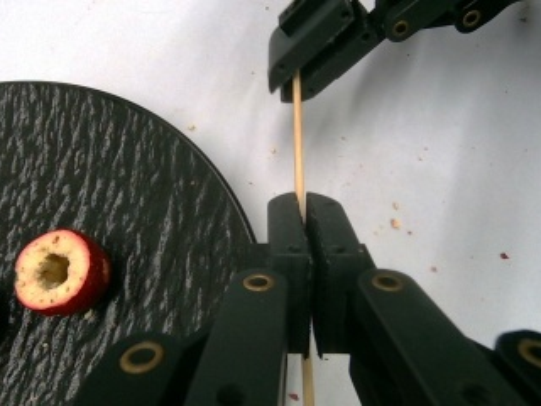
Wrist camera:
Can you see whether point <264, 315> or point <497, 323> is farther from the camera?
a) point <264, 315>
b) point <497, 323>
b
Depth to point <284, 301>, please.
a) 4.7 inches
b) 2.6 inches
b
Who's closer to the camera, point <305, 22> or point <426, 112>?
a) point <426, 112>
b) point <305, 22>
b
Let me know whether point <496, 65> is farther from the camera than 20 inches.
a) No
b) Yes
a
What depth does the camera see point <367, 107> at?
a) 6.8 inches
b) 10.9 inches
a
